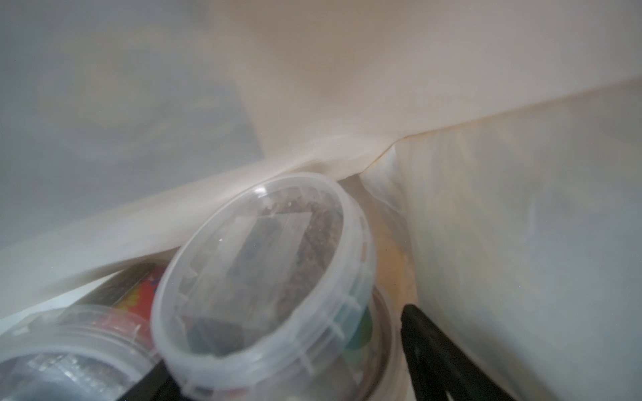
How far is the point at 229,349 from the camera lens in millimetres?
81

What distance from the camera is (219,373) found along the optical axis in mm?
67

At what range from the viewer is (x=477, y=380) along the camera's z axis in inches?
2.32

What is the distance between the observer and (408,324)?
3.54 inches

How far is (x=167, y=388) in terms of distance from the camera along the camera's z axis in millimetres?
61

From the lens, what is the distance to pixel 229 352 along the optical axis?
80 mm

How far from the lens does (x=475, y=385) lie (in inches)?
2.27
